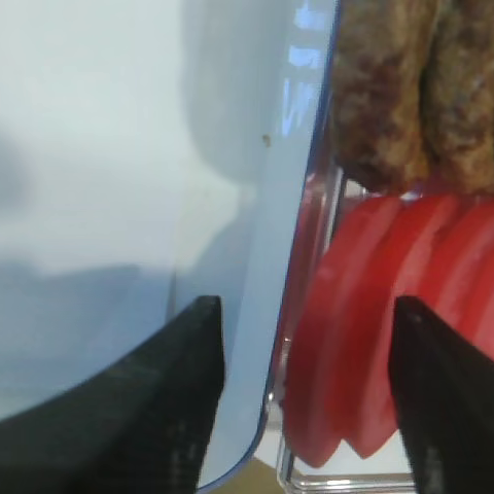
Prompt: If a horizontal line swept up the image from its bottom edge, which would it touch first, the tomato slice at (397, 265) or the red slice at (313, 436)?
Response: the red slice

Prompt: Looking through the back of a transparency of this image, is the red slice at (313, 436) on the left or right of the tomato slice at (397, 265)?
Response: right

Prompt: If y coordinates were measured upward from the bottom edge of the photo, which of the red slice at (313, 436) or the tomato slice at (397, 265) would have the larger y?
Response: the tomato slice

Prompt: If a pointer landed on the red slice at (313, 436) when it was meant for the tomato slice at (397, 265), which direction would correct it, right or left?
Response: right

